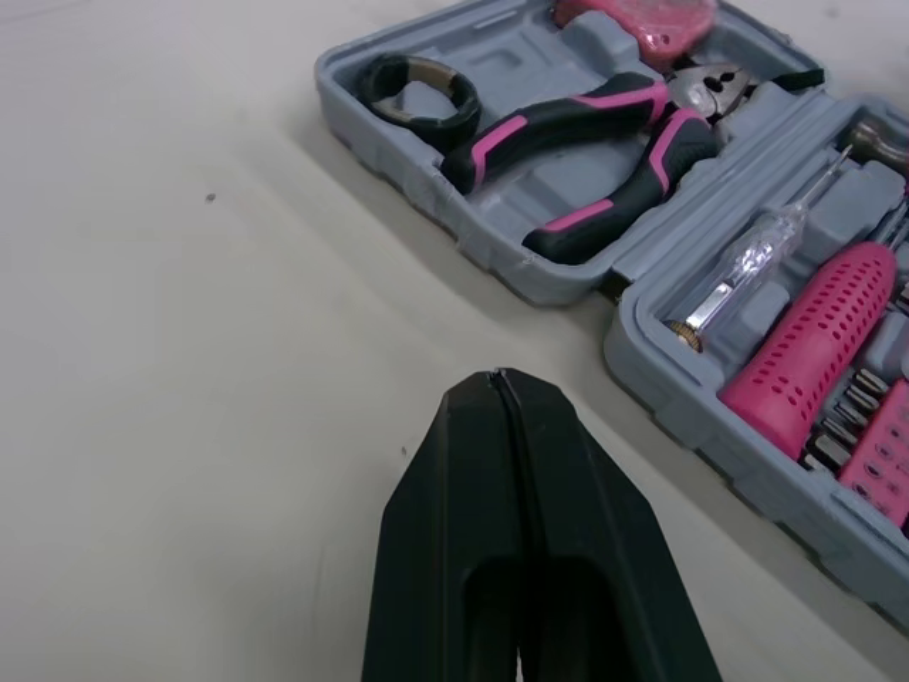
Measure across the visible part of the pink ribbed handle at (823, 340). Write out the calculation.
True size ≈ 2.1 cm
Endpoints: (787, 312), (849, 361)
Size in the image = √((849 - 787)² + (361 - 312)²) = 79 px
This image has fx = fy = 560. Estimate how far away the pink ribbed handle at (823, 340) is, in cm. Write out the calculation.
Depth = focal length × true size / size in the image = 560 × 2.1 / 79 = 14.9 cm
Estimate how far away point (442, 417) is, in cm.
8.0
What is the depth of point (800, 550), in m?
0.130
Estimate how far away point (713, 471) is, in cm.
13.9
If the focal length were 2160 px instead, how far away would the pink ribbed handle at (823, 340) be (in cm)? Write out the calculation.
Depth = focal length × true size / size in the image = 2160 × 2.1 / 79 = 57.4 cm
